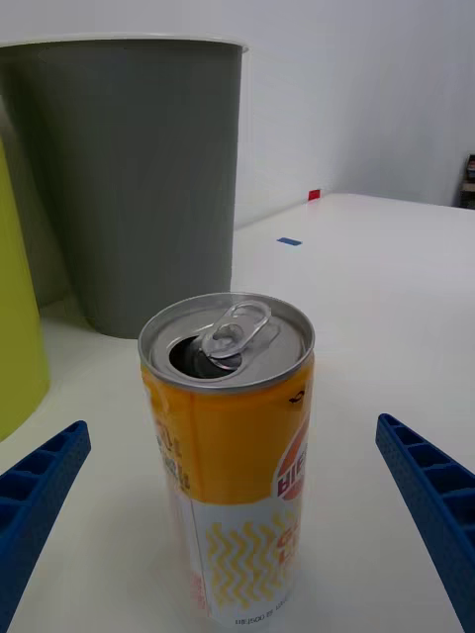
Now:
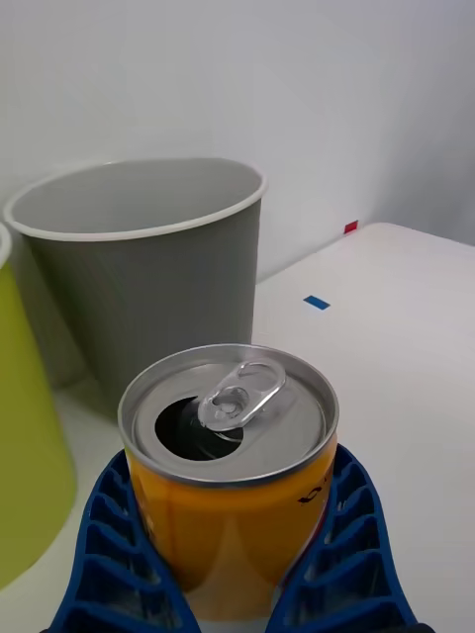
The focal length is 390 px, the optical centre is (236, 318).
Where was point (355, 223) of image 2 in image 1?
[318, 191]
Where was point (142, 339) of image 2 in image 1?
[126, 190]
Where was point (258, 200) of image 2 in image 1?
[240, 47]
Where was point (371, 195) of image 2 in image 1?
[332, 164]
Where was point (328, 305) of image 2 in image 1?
[300, 243]
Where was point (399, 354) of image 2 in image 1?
[376, 269]
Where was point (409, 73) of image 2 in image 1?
[358, 48]
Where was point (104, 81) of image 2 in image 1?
out of view
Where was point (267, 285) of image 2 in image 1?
[242, 234]
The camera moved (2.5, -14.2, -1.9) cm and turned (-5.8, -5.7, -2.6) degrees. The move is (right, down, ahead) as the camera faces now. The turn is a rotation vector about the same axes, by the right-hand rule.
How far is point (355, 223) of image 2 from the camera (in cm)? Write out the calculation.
Same point in image 1: (318, 191)
Lens distortion: small
Corrected for the turn = (318, 191) rotated by (5.8, 5.7, 2.6) degrees = (371, 146)
Disparity in y = 146 − 223 = -77 px
Pixels from centre = 146 − 318 = -172 px
Depth = (focal length × move down − pixels from centre × move ahead) / disparity = (390 × (-14.2) − (-172) × (-1.9)) / (-77) = (-5538 − 326.8) / (-77) = -5864.8 / (-77) = 76.2 cm
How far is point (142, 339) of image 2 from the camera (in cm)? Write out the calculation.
Same point in image 1: (126, 190)
Lens distortion: small
Corrected for the turn = (126, 190) rotated by (5.8, 5.7, 2.6) degrees = (170, 144)
Disparity in y = 144 − 339 = -195 px
Pixels from centre = 144 − 318 = -174 px
Depth = (focal length × move down − pixels from centre × move ahead) / disparity = (390 × (-14.2) − (-174) × (-1.9)) / (-195) = (-5538 − 330.6) / (-195) = -5868.6 / (-195) = 30.1 cm
